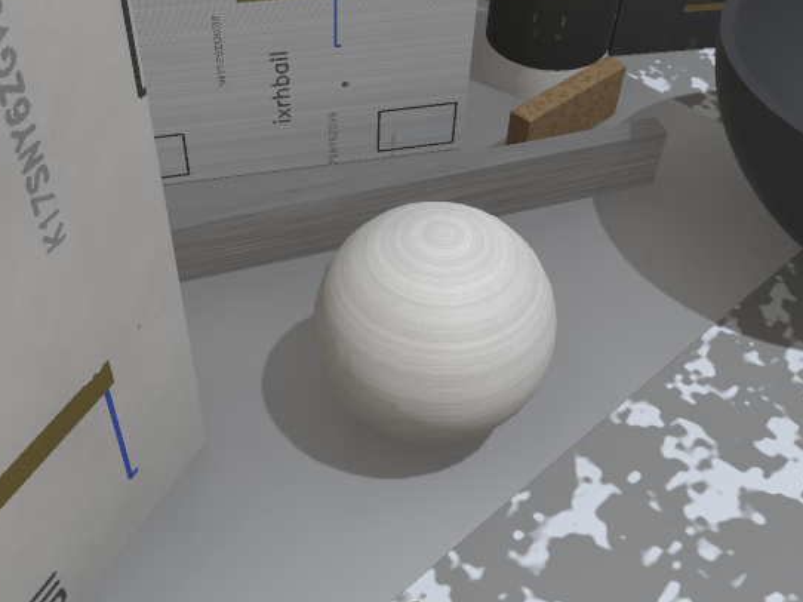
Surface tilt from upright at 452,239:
82 degrees
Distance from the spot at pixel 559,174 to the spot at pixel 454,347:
5 inches
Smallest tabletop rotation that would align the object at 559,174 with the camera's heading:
68 degrees
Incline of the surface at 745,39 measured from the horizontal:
71 degrees
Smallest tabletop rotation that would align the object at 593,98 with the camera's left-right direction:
44 degrees
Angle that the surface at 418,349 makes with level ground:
53 degrees
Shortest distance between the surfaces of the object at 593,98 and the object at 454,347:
3 inches
